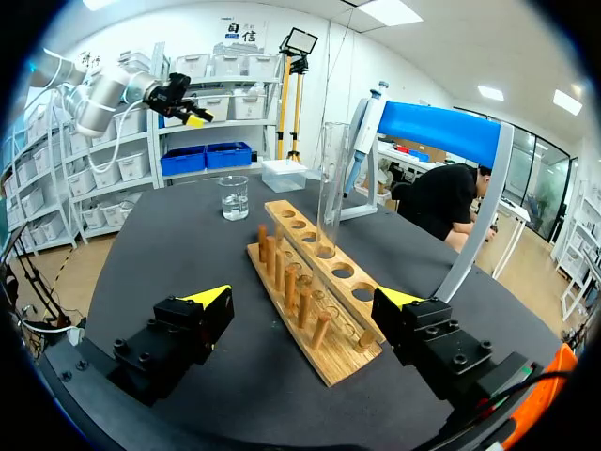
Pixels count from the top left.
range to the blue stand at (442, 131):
8 inches
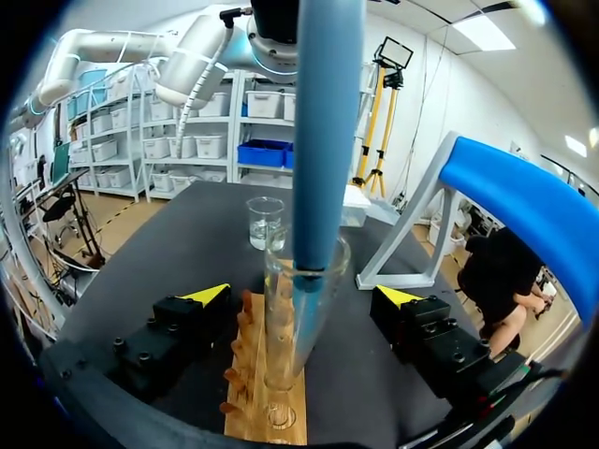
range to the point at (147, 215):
64 inches
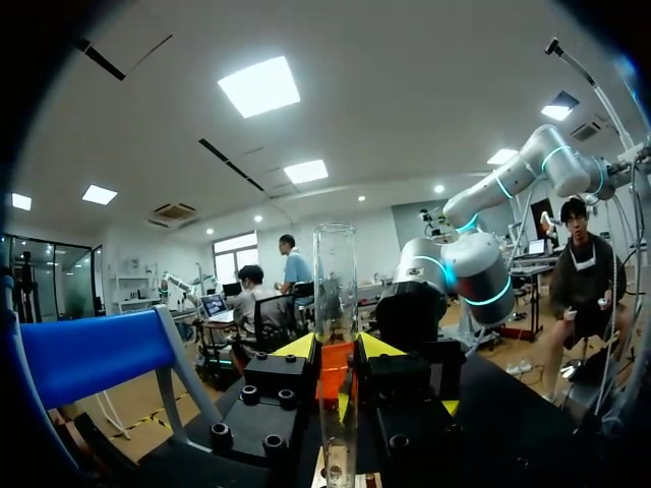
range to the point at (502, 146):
102 inches
